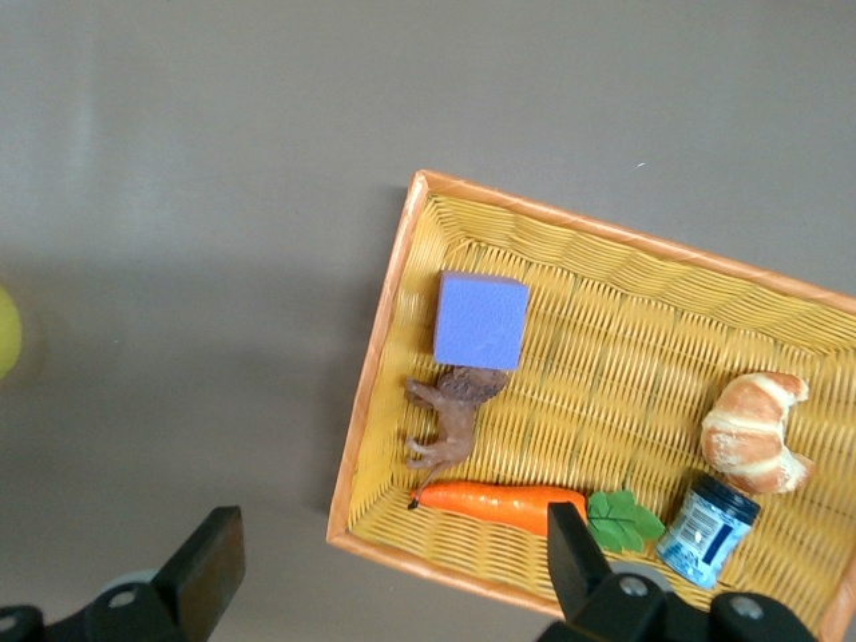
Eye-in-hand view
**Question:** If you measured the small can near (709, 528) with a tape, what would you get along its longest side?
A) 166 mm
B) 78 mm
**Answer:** B) 78 mm

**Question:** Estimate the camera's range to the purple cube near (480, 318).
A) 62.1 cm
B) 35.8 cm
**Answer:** B) 35.8 cm

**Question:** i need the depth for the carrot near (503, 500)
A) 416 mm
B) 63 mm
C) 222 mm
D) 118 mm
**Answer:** A) 416 mm

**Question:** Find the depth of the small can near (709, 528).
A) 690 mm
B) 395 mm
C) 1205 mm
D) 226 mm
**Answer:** B) 395 mm

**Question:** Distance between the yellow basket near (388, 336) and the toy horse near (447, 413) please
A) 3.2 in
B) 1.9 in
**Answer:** A) 3.2 in

